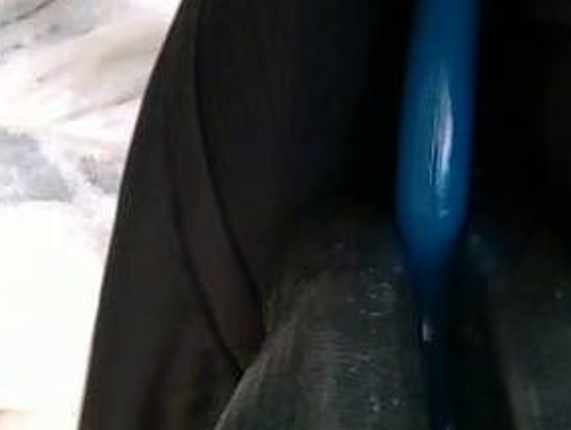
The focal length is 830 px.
How far into the scene is the spot at (73, 95), counting from the camera? Round it. Answer: Looks like 108 centimeters.
Q: distance between the spot at (465, 152) and the spot at (73, 95)? Round it. Answer: 105 centimeters or so.
What's the depth of the spot at (459, 101) in this frame? Round it. Answer: Its depth is about 9 centimeters.
Assess if the spot at (465, 152) is at a larger distance from the camera than the spot at (25, 172). Answer: no
Distance of the spot at (43, 3) from camera < 200 centimeters? Answer: yes
Looking at this photo, what's the depth of the spot at (118, 71)? Round it. Answer: The camera is 111 centimeters from the spot at (118, 71).
